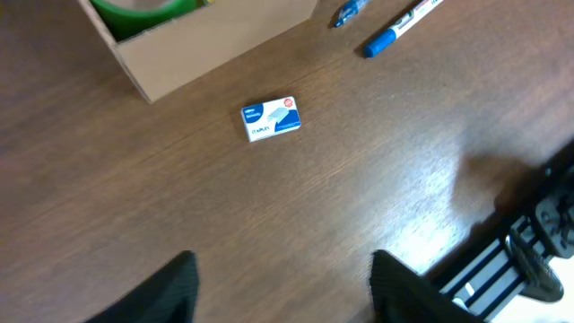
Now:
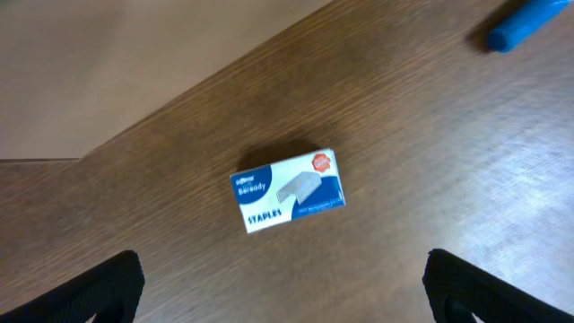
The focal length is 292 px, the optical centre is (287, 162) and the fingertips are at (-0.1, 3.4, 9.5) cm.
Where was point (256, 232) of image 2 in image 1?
[254, 142]
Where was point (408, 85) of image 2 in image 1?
[329, 71]
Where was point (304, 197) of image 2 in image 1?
[280, 119]
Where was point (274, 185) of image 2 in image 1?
[265, 113]
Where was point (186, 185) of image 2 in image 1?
[213, 119]
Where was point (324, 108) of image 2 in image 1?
[287, 80]
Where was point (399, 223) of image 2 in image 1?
[329, 141]
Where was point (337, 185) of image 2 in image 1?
[296, 114]
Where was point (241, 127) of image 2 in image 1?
[244, 89]
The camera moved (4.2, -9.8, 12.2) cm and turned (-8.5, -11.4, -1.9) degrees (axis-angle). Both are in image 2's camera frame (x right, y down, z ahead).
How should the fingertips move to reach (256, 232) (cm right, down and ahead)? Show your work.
Match in image 1: (254, 142)
Lens distortion: small
With the camera's turn undone = (254, 142) rotated by (8.5, 11.4, 1.9) degrees = (314, 98)
Parallax in y = 98 - 232 = -134 px
Pixels from centre = 98 - 162 = -64 px
Depth = (focal length · move down - pixels from centre · move ahead) / parallax = (292 · (-9.8) - (-64) · 12.2) / (-134) = (-2861.6 - (-780.8)) / (-134) = -2080.8 / (-134) = 15.5 cm
Right of the camera = (x - centre x) · depth / focal length = (256 - 287) · 15.5 / 292 = -1.6 cm
Down from the camera = (y - centre y) · depth / focal length = (232 - 162) · 15.5 / 292 = 3.7 cm
Offset = (right, down, depth) - fingertips = (-1.6, 3.7, 15.5) - (-0.1, 3.4, 9.5) = (-1.5, 0.3, 6.0) cm
Is that point where the fingertips would close? no
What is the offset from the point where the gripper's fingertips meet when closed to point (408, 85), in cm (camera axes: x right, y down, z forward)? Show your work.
Match in image 1: (329, 71)
Lens distortion: small
With the camera's turn undone = (329, 71) rotated by (8.5, 11.4, 1.9) degrees = (400, 17)
Parallax in y = 17 - 85 = -68 px
Pixels from centre = 17 - 162 = -145 px
Depth = (focal length · move down - pixels from centre · move ahead) / parallax = (292 · (-9.8) - (-145) · 12.2) / (-68) = (-2861.6 - (-1769)) / (-68) = -1092.6 / (-68) = 16.1 cm
Right of the camera = (x - centre x) · depth / focal length = (408 - 287) · 16.1 / 292 = 6.7 cm
Down from the camera = (y - centre y) · depth / focal length = (85 - 162) · 16.1 / 292 = -4.2 cm
Offset = (right, down, depth) - fingertips = (6.7, -4.2, 16.1) - (-0.1, 3.4, 9.5) = (6.8, -7.6, 6.6) cm
Is that point where the fingertips would close? no
